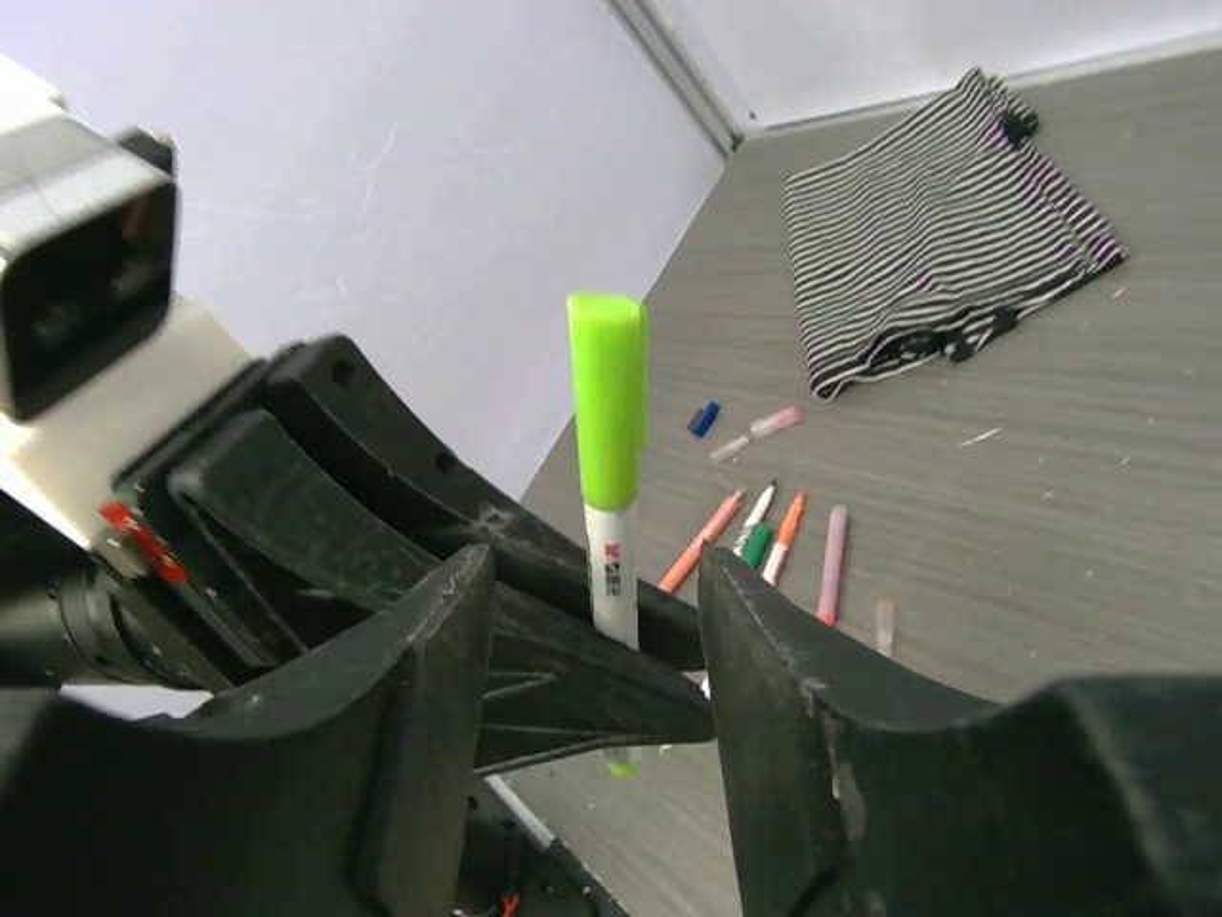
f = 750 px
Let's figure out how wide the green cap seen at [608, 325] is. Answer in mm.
12 mm
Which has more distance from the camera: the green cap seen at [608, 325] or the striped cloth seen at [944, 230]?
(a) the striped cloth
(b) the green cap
(a)
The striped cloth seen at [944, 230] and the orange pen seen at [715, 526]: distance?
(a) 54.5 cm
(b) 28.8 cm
(b)
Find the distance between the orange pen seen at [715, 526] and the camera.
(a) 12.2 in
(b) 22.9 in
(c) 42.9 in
(b)
